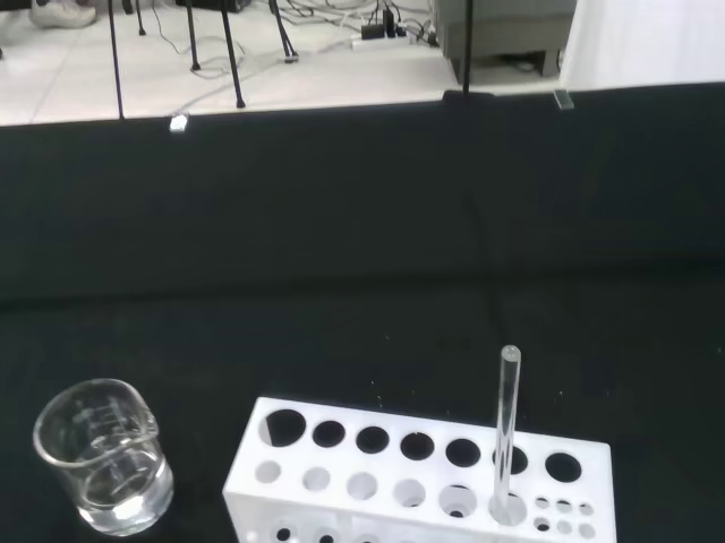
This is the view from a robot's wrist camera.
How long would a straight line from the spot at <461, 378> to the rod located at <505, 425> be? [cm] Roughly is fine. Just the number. 26
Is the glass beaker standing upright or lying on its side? The glass beaker is standing upright.
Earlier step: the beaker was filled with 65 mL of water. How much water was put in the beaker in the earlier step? The beaker was filled with 65 mL of water.
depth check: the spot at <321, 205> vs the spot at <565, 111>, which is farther spot at <565, 111>
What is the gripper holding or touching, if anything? Nothing that can be seen
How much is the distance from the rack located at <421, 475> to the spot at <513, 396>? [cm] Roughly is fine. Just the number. 14
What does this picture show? A glass beaker with some clear liquid and a white rack holding a clear glass rod sit on a black-covered table, with cables and thin dark legs on the floor behind.
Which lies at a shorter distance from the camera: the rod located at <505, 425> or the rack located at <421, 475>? rod
